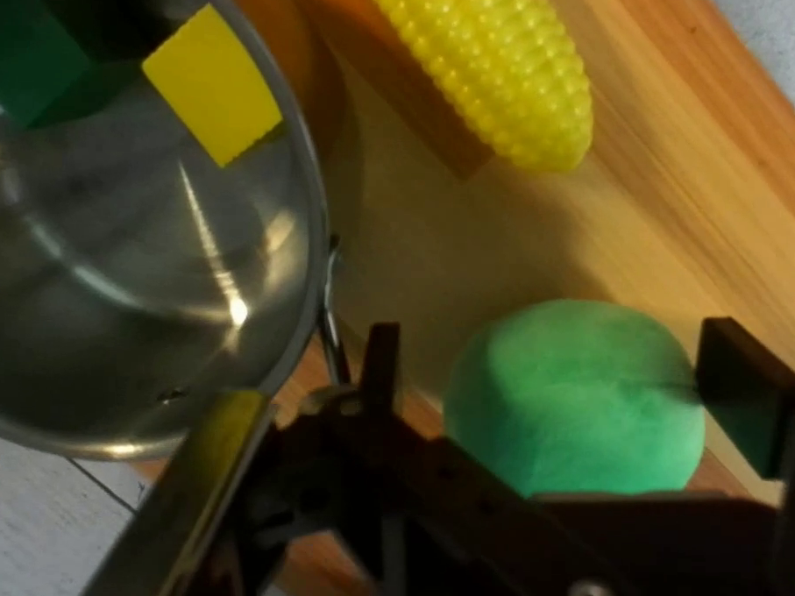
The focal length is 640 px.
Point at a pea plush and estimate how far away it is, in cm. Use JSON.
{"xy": [571, 398], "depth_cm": 15.1}
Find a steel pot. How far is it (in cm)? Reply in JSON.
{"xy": [120, 241], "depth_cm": 20.2}
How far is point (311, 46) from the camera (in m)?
0.163
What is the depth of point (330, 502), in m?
0.116
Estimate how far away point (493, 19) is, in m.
0.133
